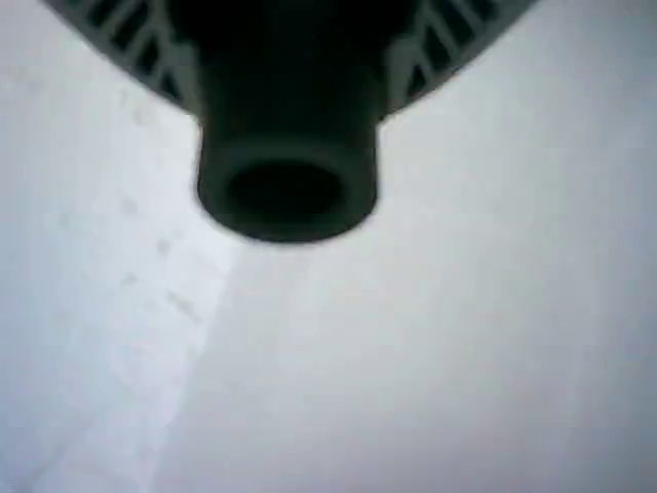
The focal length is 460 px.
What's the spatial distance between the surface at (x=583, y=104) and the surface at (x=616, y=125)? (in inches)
0.7 inches.

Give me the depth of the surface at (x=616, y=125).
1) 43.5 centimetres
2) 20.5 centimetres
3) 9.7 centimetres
2

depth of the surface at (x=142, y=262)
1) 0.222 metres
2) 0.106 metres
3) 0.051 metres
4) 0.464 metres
1

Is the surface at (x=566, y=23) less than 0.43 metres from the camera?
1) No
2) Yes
2

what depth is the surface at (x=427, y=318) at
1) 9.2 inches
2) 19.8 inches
1

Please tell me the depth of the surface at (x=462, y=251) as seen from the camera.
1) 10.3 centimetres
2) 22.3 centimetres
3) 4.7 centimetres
2

